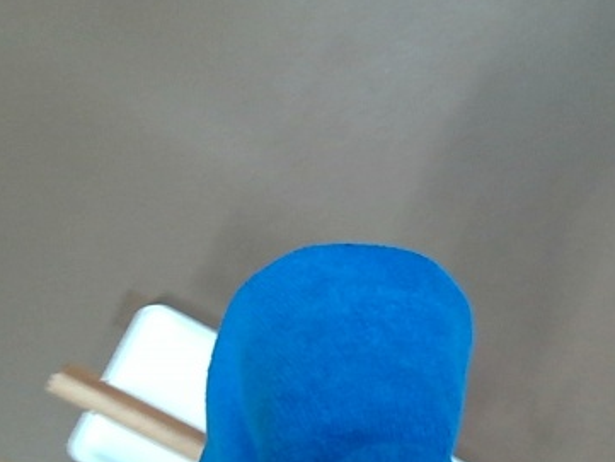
<question>From the camera's point of view, is the surface at [373, 300] or the surface at [605, 369] farther away? Use a full sentence.</question>
<answer>Depth comparison of the surface at [605, 369] and the surface at [373, 300]: the farther is the surface at [605, 369].</answer>
<question>Work out how far the surface at [258, 41] is from the camera's viewpoint. Report lengths in m. Use a full sentence.</question>
<answer>As far as I can tell, the surface at [258, 41] is 0.405m from the camera.</answer>
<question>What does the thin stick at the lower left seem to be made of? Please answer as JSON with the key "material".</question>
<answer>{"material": "wood"}</answer>
<question>The spot at [339, 413] and the surface at [605, 369]: distance in m? Use a full sentence.</question>
<answer>distance from the spot at [339, 413] to the surface at [605, 369] is roughly 0.295m</answer>
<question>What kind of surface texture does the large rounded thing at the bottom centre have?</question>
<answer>It has a soft, fuzzy surface that looks like velvet or felt.</answer>
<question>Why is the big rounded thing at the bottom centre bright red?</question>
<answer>It's bright blue, not red.</answer>
<question>Which one's nearer, the surface at [116, 331] or the spot at [339, 413]? Use a full sentence.</question>
<answer>For the surface at [116, 331] versus the spot at [339, 413], closer to the camera is the spot at [339, 413].</answer>
